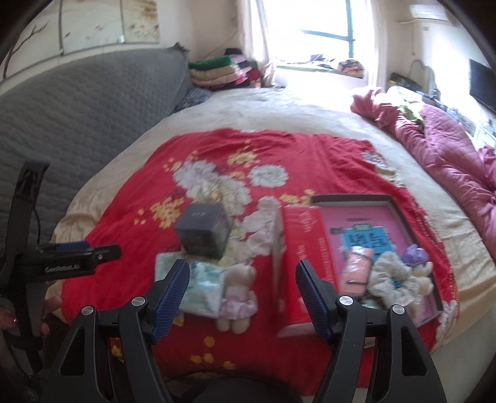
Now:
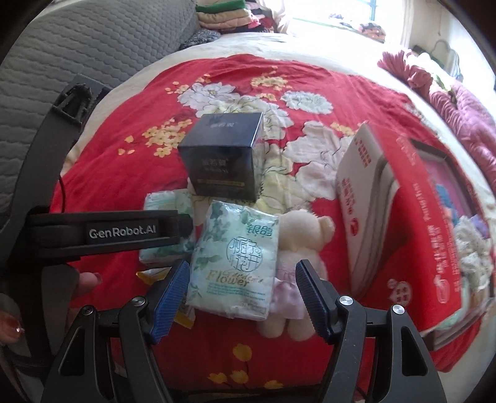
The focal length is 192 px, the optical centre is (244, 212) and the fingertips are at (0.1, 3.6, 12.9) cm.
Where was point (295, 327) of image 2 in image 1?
[235, 324]
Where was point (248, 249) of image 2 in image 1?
[207, 283]
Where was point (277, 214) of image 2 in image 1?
[226, 267]
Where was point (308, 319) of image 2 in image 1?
[242, 319]
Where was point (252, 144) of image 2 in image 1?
[214, 229]
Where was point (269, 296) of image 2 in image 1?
[217, 306]
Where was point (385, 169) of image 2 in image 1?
[281, 239]
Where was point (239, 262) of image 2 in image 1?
[202, 289]
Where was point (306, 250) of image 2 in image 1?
[240, 285]
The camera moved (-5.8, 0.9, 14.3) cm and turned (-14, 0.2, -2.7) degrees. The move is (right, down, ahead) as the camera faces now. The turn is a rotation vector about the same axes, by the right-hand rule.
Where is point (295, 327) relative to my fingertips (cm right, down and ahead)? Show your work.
In image 1: (235, 324)
Lens distortion: too large to triangulate
Estimated depth ~ 12.0 cm
Right of the camera ~ 3.8 cm
Down from the camera ~ 8.5 cm
From the fingertips = (right, down, depth) - fingertips = (3.8, 8.5, 12.0) - (0.1, 3.6, 12.9) = (3.7, 4.9, -0.9) cm
Between the fingers? no
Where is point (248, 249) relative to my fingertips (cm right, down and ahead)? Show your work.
In image 1: (207, 283)
Lens distortion: too large to triangulate
Estimated depth ~ 12.4 cm
Right of the camera = (x - centre x) * depth / focal length = (248 - 244) * 12.4 / 192 = 0.3 cm
Down from the camera = (y - centre y) * depth / focal length = (249 - 212) * 12.4 / 192 = 2.4 cm
From the fingertips = (right, down, depth) - fingertips = (0.3, 2.4, 12.4) - (0.1, 3.6, 12.9) = (0.2, -1.2, -0.5) cm
Between the fingers? maybe
